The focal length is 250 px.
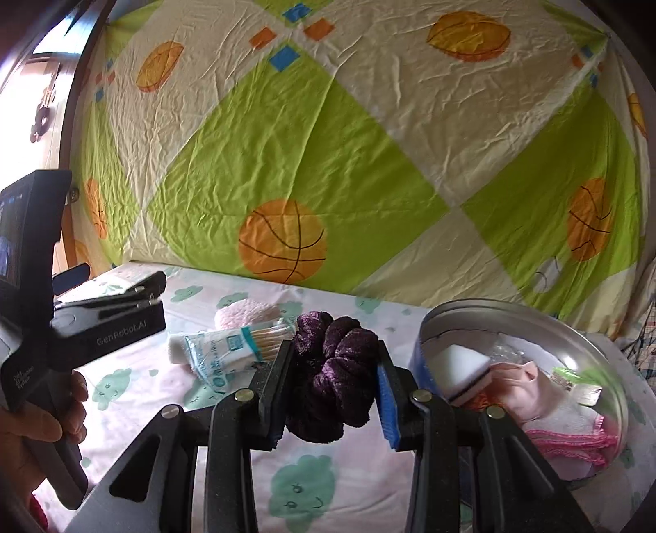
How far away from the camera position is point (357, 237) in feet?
1.182

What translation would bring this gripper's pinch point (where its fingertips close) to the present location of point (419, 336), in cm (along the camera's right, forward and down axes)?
(7.5, 7.4, 1.0)

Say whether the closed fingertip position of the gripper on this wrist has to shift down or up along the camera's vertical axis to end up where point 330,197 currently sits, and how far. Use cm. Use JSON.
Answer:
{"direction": "up", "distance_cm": 15.3}

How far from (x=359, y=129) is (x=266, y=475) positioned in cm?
38.1

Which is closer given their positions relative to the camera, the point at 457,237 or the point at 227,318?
the point at 227,318

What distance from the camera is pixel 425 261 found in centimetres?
37.0

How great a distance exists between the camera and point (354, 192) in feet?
1.070

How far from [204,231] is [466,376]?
43.0 centimetres

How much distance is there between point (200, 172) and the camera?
348 millimetres

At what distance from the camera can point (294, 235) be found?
36.9 cm

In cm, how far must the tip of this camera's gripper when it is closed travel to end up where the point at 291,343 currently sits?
2.6

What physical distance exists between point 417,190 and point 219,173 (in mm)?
298

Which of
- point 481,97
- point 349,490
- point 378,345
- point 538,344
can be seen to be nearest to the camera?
point 378,345

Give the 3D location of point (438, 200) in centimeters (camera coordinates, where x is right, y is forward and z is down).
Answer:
(14.9, 31.2, -11.3)

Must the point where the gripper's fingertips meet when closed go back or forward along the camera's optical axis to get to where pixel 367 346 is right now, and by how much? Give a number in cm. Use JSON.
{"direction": "back", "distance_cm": 2.6}

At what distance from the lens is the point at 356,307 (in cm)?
38.5

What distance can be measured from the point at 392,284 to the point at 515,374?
247mm

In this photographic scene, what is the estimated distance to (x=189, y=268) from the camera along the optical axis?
461 mm

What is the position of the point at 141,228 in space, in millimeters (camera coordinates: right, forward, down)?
(-407, 421, -115)

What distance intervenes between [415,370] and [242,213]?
325mm

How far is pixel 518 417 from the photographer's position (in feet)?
0.499

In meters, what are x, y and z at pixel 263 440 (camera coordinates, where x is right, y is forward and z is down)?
(-0.021, 0.066, 0.050)

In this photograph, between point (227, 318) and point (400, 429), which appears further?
point (227, 318)

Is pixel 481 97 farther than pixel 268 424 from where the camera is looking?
Yes

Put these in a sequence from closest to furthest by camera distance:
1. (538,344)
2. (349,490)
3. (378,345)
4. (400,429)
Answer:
(400,429), (378,345), (349,490), (538,344)

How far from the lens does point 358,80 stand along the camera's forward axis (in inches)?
10.13

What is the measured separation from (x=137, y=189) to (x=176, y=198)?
0.129 meters
